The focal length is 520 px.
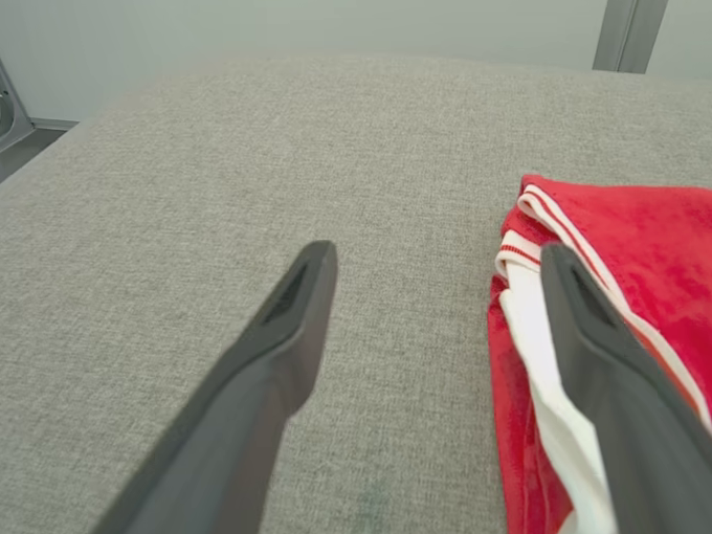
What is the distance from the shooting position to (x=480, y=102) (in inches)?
12.68

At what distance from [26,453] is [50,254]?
0.337ft

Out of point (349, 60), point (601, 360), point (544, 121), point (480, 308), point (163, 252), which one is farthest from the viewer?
point (349, 60)

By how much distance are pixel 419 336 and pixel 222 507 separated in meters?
0.13

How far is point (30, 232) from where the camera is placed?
268 mm

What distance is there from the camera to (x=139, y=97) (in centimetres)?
38.7

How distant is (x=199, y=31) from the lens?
2.524 feet

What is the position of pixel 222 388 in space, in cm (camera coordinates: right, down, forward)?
(-1.8, 1.6, 7.4)

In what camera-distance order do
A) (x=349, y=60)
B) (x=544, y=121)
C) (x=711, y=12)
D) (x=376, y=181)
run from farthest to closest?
(x=711, y=12), (x=349, y=60), (x=544, y=121), (x=376, y=181)

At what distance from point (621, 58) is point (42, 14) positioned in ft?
2.87

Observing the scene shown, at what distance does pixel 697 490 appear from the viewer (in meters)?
0.06

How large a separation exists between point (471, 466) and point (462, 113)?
223 mm

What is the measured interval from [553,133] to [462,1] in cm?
44.5

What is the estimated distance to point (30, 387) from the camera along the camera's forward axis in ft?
0.65

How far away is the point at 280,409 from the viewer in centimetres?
7.9

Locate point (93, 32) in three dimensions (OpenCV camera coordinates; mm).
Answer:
(-407, -368, 816)

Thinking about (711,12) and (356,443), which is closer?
(356,443)

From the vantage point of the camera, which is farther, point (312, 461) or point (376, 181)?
point (376, 181)

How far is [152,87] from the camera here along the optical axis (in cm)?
39.6

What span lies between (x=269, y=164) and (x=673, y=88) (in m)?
0.28

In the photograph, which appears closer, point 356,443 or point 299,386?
point 299,386

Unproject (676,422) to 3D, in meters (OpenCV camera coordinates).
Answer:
(0.043, 0.021, 0.064)

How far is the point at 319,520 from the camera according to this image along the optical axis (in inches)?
6.13
